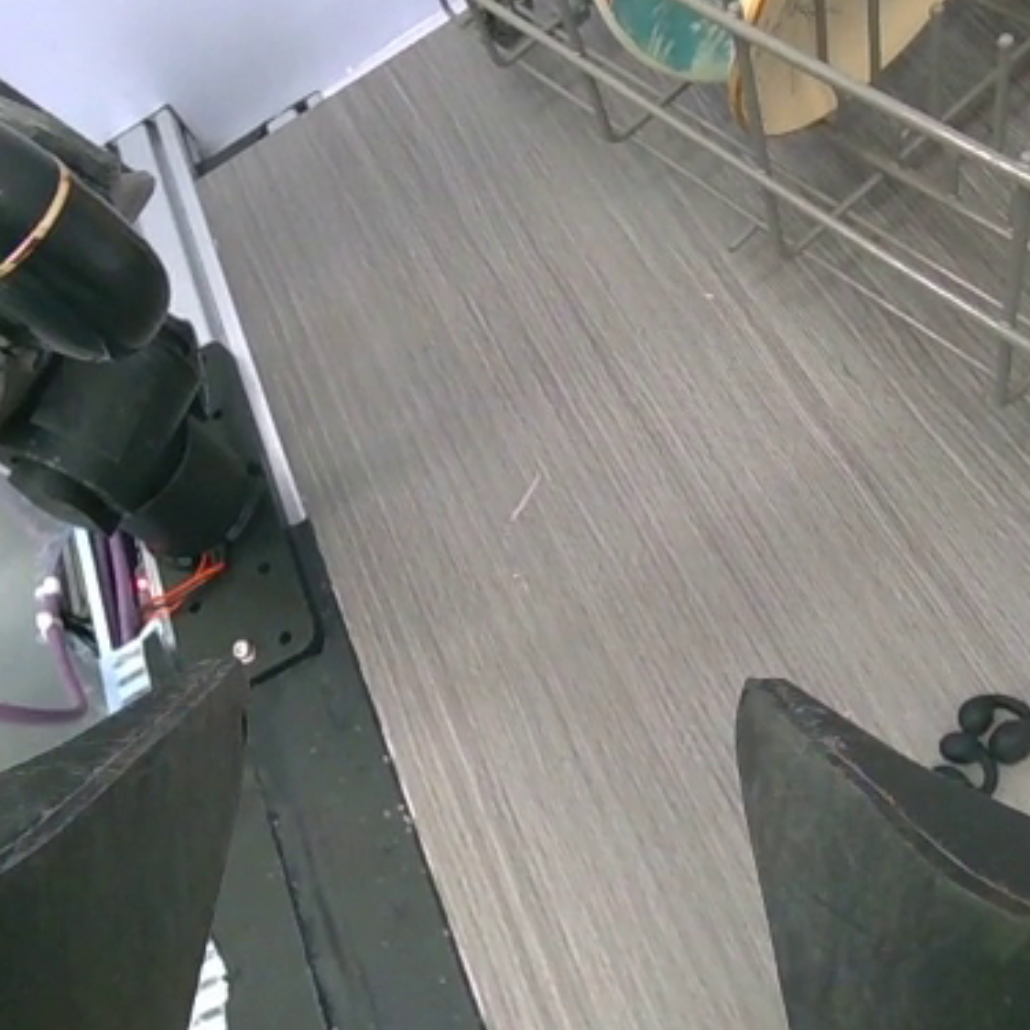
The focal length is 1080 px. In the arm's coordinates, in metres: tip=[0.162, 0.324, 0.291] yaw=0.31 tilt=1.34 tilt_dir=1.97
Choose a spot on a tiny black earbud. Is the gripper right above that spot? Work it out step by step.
Tiny black earbud: at (1012, 740)
Spot straight below the gripper: (762, 935)
Gap right in the picture ≈ 0.091 m
Gap up in the picture ≈ 0.059 m
Picture right, in the arm's axes = (cos(yaw), sin(yaw)) = (cos(0.31), sin(0.31)) = (0.952, 0.305)
Picture up, in the arm's axes = (-sin(yaw), cos(yaw)) = (-0.305, 0.952)
Move = gap right · picture right + gap up · picture up = 0.091 · (0.952, 0.305) + 0.059 · (-0.305, 0.952) = (0.069, 0.084) m
Target = tip + move = (0.162, 0.324) + (0.069, 0.084) = (0.231, 0.408) m
Distance to move = √(0.069² + 0.084²) = 0.109 m
Lined up (within 0.02 m)? 0.109 ≥ 0.02, so no
